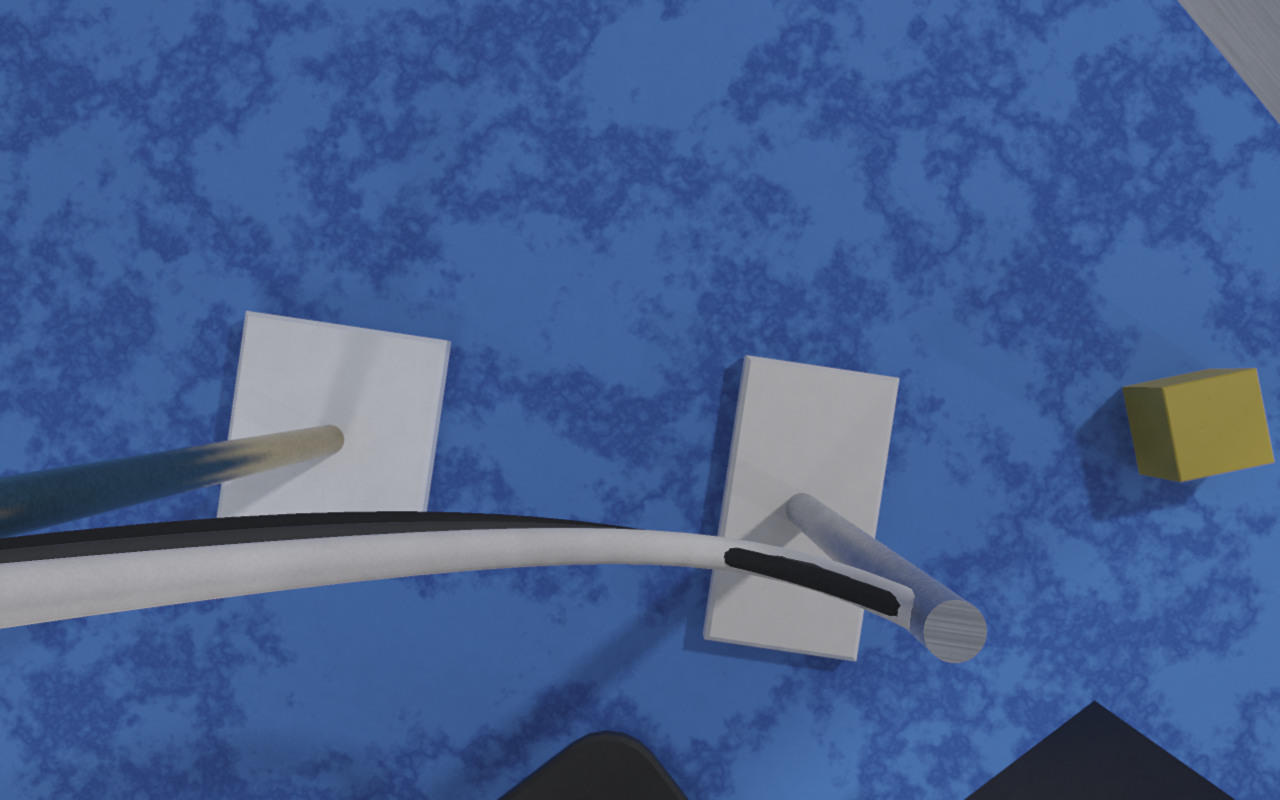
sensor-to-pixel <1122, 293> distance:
52.0 cm
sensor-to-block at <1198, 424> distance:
48.1 cm
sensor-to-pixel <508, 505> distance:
52.1 cm
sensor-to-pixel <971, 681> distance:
52.4 cm
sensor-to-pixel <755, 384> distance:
50.5 cm
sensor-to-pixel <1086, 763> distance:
38.7 cm
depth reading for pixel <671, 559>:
32.4 cm
